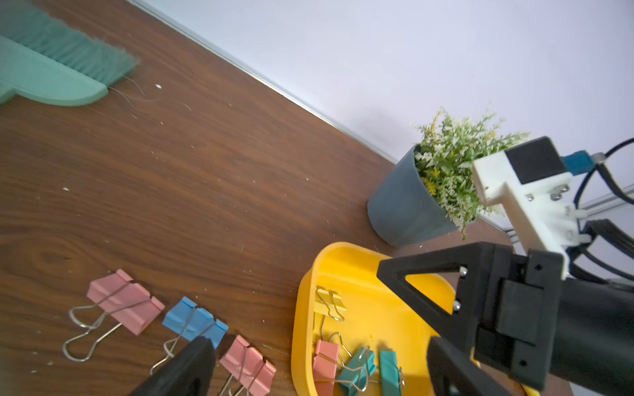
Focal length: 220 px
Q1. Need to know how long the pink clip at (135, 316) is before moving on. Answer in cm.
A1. 5.3 cm

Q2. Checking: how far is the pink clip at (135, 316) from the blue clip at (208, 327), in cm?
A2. 5.7 cm

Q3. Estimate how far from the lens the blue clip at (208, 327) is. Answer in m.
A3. 0.206 m

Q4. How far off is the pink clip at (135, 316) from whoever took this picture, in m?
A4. 0.182 m

